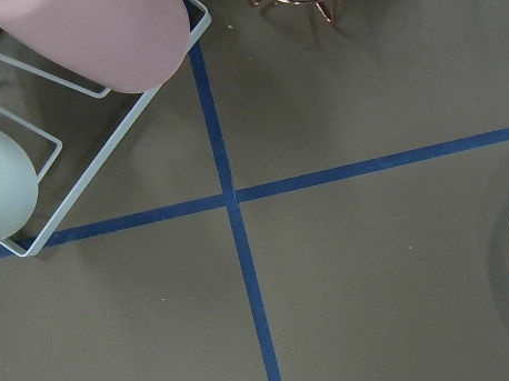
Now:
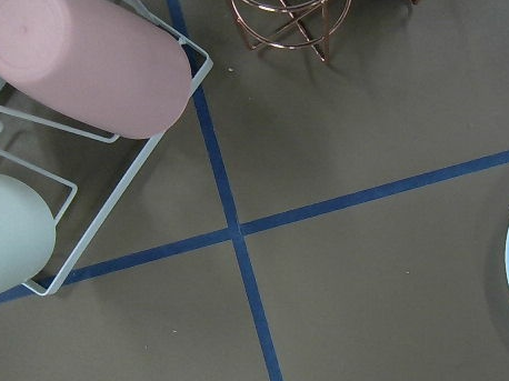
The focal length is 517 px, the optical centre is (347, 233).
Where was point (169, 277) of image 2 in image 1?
[158, 243]
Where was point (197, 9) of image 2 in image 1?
out of view
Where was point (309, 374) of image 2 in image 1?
[302, 350]
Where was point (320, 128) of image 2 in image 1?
[324, 92]
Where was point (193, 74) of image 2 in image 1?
[191, 28]
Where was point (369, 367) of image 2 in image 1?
[365, 344]
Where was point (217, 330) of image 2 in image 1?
[207, 301]
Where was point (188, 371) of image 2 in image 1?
[176, 342]
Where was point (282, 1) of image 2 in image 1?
out of view
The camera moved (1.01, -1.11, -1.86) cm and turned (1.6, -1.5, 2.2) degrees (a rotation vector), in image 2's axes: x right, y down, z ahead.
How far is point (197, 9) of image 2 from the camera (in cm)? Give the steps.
Same point in image 1: out of view, so can't triangulate
Estimated depth ≈ 41.8 cm
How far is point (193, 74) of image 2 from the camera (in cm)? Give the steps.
Same point in image 1: (191, 28)
Lens distortion: small
Without the rotation = (191, 28) rotated by (-1.6, 1.5, -2.2) degrees = (200, 52)
Disparity in y = 52 - 74 = -22 px
Pixels from centre = 52 - 233 = -181 px
Depth = (focal length × move down - pixels from centre × move ahead) / disparity = (517 × (-1.11) - (-181) × (-1.86)) / (-22) = (-573.87 - 336.66) / (-22) = -910.53 / (-22) = 41.4 cm
